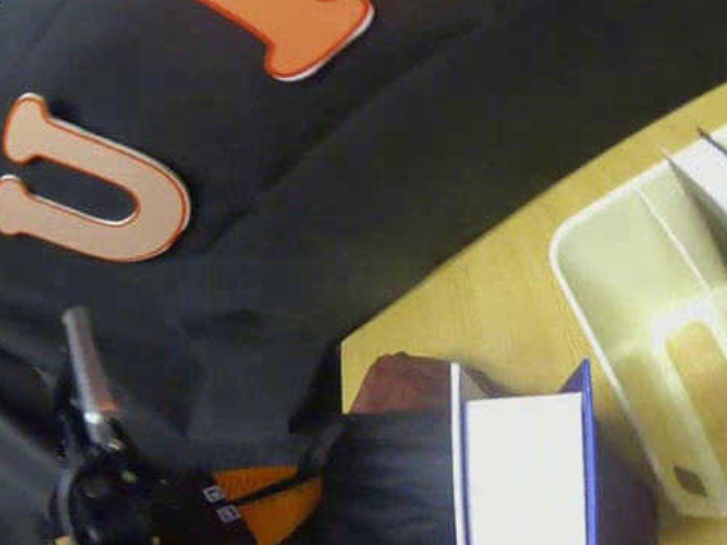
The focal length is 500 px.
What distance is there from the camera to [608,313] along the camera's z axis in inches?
13.37

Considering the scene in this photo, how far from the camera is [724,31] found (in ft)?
1.288

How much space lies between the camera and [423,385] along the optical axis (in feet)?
1.573

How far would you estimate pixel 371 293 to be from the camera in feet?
2.401

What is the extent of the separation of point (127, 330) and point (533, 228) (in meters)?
0.618

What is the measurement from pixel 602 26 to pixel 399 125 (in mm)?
243

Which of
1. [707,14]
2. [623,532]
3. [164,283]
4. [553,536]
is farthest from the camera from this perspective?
[164,283]

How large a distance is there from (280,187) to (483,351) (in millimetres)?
334

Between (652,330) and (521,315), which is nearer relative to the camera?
(652,330)

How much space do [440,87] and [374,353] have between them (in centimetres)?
46.2

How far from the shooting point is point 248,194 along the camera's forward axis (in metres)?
0.557

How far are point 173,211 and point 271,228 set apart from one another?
12.8 cm

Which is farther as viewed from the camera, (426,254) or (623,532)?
(426,254)

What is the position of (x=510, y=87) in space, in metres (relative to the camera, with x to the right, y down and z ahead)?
(0.137, -0.228, 0.471)

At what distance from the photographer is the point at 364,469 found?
0.991ft

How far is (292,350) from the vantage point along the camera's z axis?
2.566ft

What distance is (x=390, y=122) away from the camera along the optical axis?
49.9 centimetres

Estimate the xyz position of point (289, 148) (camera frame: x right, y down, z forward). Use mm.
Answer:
(-86, -151, 511)

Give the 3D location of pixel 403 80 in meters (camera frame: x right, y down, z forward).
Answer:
(0.026, -0.219, 0.456)

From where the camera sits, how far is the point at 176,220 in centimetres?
56.8

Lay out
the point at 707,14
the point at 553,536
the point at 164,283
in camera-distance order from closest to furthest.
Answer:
the point at 553,536, the point at 707,14, the point at 164,283

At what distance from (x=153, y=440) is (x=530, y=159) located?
0.852 meters

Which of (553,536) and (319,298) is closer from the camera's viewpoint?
(553,536)
